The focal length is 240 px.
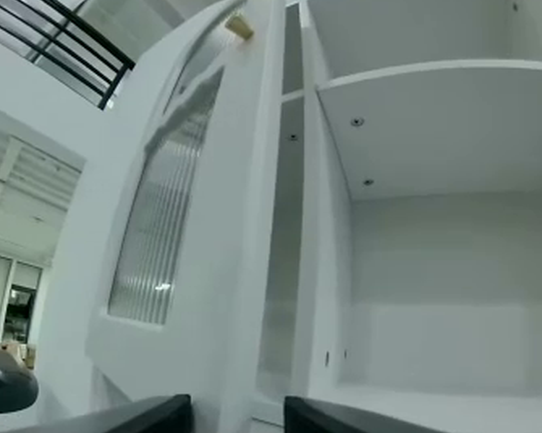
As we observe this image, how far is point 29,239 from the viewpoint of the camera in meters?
3.02

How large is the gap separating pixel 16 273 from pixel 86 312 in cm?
605.5

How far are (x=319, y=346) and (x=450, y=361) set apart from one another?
26.0 centimetres

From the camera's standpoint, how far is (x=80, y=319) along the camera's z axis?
28.49 inches

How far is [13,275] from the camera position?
3751 mm

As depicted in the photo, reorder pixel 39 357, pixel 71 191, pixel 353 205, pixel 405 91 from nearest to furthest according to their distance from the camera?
pixel 405 91 → pixel 353 205 → pixel 39 357 → pixel 71 191

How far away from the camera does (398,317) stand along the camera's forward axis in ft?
1.08

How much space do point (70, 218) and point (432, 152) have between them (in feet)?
5.68

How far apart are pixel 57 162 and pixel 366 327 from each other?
8.015 ft

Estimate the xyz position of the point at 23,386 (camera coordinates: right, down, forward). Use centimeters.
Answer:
(-80.1, 49.9, 41.9)

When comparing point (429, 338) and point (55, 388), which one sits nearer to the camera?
point (429, 338)

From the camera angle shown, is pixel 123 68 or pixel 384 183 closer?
pixel 384 183

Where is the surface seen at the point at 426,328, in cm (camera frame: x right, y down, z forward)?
(23.2, 15.0, 30.4)

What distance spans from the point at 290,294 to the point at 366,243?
0.16 m

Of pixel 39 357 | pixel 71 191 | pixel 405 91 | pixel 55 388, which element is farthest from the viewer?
pixel 71 191

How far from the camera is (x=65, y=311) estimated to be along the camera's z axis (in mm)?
827

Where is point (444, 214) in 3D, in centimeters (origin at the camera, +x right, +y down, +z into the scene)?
(28.0, -1.6, 36.9)

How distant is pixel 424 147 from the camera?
1.034ft

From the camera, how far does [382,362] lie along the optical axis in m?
0.31

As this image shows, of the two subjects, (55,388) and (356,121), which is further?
(55,388)

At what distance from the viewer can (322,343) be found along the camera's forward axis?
6.63 inches

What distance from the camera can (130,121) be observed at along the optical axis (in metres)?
1.29

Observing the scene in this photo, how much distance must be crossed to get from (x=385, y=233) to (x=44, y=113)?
199.9 cm
